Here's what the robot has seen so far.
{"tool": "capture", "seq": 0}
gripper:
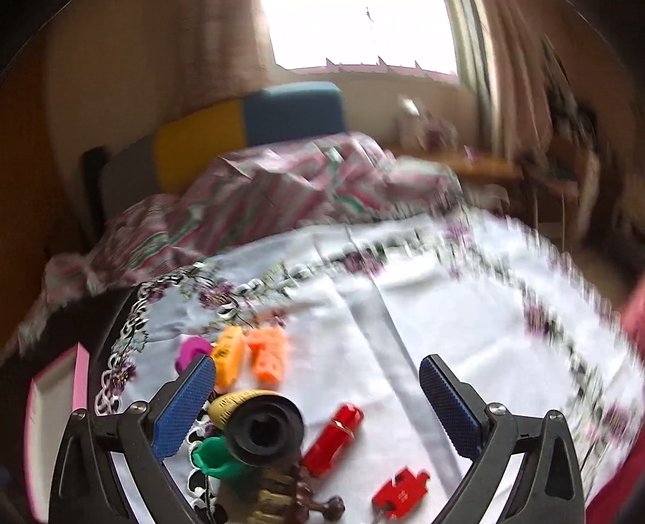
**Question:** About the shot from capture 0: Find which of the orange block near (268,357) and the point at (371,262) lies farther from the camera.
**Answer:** The point at (371,262).

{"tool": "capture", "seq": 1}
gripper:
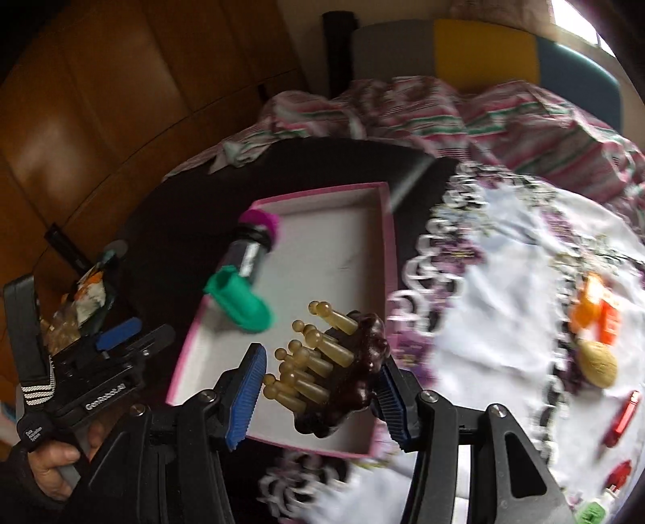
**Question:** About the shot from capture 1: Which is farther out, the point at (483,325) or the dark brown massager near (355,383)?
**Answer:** The point at (483,325).

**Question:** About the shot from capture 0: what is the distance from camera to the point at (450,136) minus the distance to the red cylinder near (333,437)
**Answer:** Approximately 0.799 meters.

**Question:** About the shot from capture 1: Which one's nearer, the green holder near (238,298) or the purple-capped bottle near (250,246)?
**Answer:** The green holder.

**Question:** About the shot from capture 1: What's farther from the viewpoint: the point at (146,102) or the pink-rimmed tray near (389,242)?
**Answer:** The point at (146,102).

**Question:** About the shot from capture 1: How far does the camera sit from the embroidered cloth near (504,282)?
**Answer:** Approximately 0.205 meters.

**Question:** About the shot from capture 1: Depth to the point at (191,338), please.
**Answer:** Approximately 0.228 meters.

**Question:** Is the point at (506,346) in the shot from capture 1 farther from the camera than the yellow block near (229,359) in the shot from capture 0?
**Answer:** No.

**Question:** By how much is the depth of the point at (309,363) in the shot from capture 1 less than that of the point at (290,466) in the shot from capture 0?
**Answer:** 0.046 meters.

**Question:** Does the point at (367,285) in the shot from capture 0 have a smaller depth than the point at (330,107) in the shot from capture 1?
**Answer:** Yes.

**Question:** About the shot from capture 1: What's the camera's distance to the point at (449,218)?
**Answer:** Approximately 0.272 meters.

